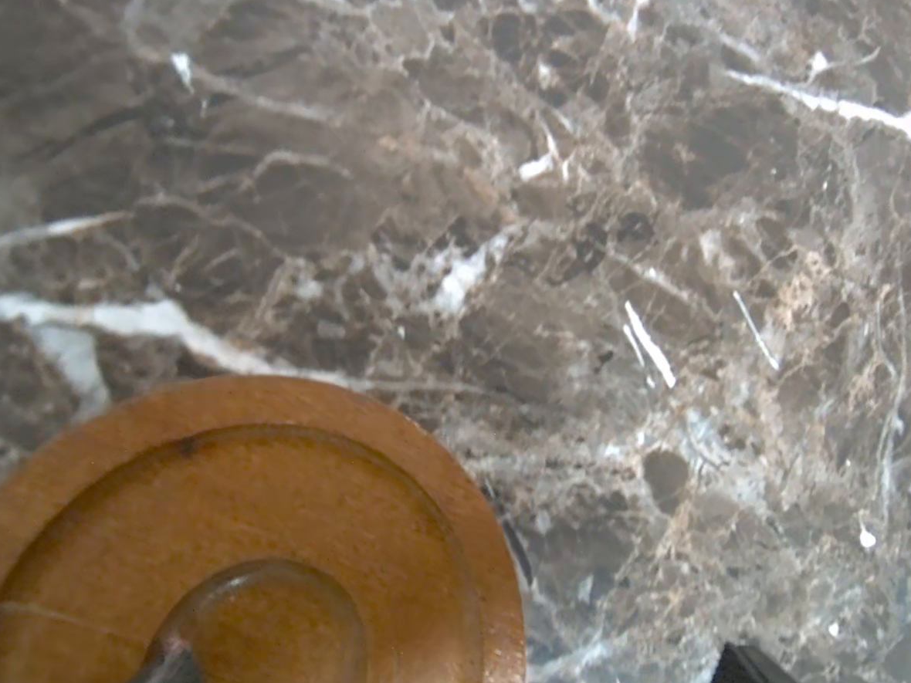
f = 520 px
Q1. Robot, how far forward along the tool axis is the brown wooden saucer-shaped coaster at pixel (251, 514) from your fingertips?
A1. 19 millimeters

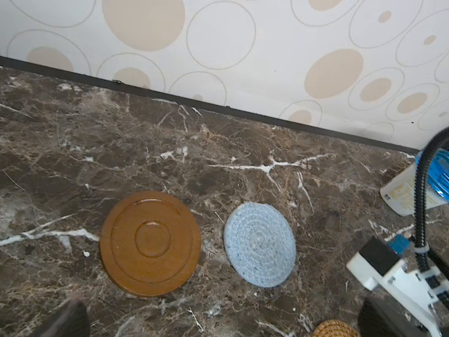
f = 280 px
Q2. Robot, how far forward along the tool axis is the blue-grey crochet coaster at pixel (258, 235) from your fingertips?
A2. 221 millimeters

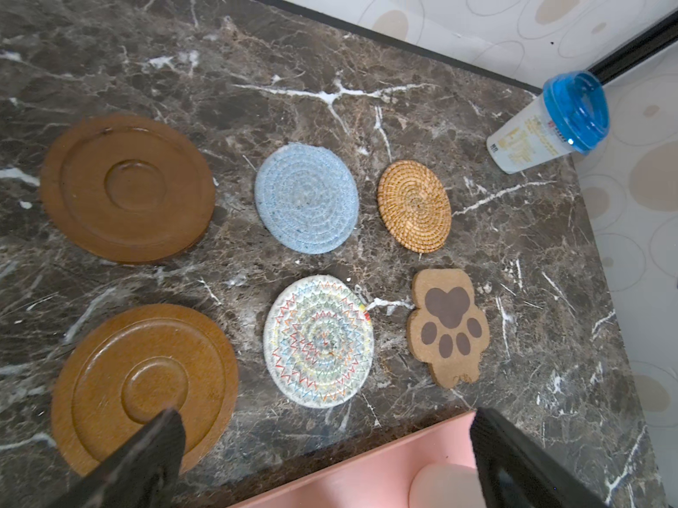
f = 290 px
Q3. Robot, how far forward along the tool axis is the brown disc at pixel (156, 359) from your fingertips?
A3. 91 millimeters

